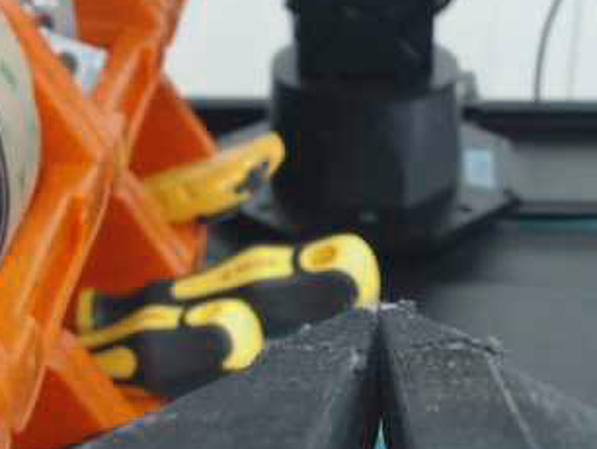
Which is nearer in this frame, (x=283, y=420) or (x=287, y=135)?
(x=283, y=420)

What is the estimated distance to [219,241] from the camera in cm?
73.7

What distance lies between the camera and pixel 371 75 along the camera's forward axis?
698 millimetres

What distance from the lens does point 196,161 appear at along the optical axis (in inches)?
25.26

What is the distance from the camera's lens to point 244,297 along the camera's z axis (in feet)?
1.706

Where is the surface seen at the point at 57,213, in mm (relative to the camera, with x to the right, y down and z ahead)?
(-80, -3, 422)

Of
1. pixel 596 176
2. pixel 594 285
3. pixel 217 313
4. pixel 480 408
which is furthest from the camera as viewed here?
pixel 596 176

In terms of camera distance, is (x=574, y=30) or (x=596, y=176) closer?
(x=596, y=176)

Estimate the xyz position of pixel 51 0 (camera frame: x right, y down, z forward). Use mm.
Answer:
(-101, -92, 524)

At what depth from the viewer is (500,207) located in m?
0.748

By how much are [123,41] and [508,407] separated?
0.494 metres

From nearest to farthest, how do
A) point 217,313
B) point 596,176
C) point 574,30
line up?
point 217,313, point 596,176, point 574,30

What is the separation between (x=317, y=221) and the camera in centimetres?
72.0

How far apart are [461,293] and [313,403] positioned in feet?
2.025

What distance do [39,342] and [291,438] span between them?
1.037 ft

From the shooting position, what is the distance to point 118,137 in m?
0.482

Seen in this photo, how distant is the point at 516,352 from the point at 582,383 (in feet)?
0.134

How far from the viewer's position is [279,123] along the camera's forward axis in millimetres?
726

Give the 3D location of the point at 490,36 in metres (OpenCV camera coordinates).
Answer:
(0.273, -0.268, 1.761)

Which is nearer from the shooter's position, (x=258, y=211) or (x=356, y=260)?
(x=356, y=260)

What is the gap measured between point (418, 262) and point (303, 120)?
0.350 feet

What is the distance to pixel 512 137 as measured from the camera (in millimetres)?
895

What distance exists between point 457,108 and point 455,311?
124 millimetres
